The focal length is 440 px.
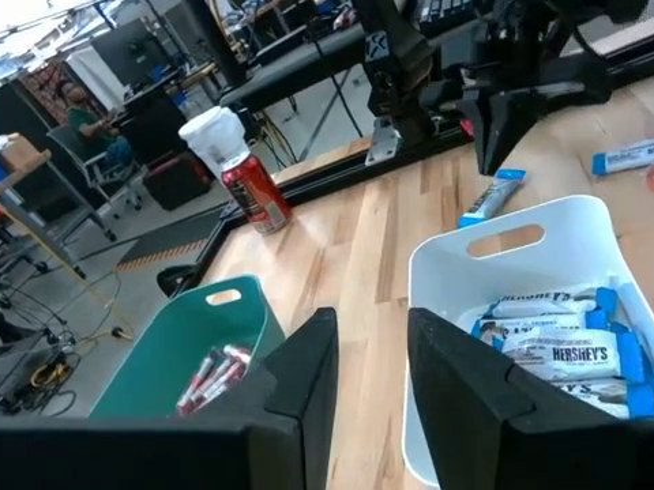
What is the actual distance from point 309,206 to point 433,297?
0.40 m

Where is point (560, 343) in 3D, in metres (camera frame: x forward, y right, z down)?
(0.273, 0.147, 0.062)

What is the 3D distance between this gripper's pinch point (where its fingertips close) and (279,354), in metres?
0.04

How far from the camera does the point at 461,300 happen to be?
14.31 inches

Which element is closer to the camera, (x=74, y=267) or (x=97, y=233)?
(x=74, y=267)

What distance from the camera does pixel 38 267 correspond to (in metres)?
4.78

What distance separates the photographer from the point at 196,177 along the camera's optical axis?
13.600ft

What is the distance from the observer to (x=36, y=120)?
4407 millimetres

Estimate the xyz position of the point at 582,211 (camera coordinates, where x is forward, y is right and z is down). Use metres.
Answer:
(0.301, 0.176, -0.023)

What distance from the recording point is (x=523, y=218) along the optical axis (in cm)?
31.9

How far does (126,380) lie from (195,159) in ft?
12.94

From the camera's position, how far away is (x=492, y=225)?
0.33 meters

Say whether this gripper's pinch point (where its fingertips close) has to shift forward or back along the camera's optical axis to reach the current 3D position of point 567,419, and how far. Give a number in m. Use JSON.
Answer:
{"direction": "back", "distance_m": 0.053}

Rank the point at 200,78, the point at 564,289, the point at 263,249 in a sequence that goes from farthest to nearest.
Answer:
the point at 200,78 > the point at 263,249 > the point at 564,289

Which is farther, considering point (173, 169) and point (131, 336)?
point (173, 169)

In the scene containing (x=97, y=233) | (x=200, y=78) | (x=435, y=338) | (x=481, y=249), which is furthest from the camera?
(x=97, y=233)

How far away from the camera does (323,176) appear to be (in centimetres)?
74.7

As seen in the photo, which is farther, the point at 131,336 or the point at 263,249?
the point at 131,336

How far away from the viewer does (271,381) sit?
68 mm

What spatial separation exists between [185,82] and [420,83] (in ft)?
14.28

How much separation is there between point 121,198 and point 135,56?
68.63 inches

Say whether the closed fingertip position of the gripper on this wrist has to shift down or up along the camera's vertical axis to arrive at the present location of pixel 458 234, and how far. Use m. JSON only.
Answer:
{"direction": "up", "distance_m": 0.028}

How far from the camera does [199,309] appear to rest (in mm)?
499

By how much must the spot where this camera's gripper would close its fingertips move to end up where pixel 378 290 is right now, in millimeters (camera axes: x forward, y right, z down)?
(353, 42, 28)

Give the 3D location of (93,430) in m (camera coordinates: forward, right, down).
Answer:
(0.035, -0.019, 0.015)

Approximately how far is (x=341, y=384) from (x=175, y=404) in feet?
0.63

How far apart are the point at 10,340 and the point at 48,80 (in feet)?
8.44
